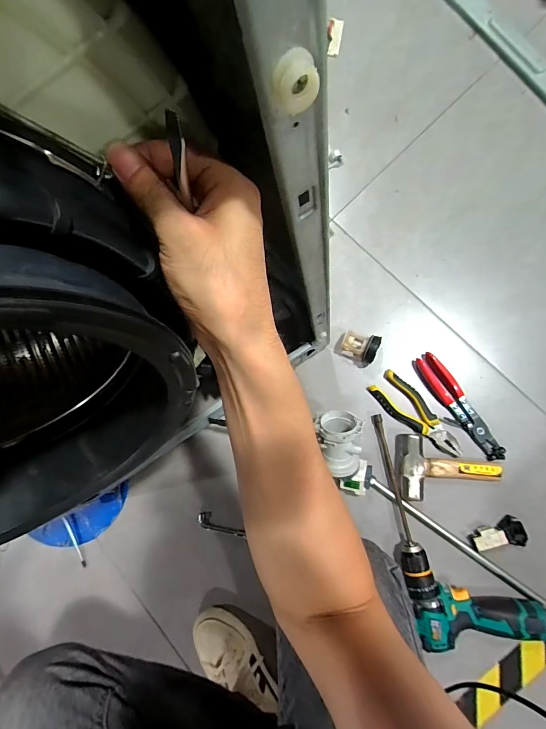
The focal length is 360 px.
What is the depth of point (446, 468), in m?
0.620
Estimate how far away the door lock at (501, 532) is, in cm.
61.7
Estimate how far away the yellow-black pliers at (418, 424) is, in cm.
66.2
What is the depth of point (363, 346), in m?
0.661
